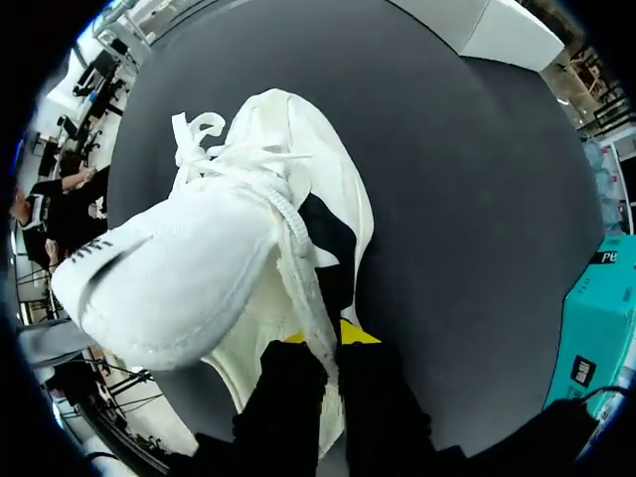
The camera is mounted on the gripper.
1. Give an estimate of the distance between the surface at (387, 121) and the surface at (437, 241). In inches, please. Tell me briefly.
About 5.2 inches.
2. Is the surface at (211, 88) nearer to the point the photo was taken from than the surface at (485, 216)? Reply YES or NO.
NO
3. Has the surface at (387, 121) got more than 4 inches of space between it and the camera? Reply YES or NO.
YES
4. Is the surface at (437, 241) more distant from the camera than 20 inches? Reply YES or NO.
NO
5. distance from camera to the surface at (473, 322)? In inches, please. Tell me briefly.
Depth: 6.8 inches.
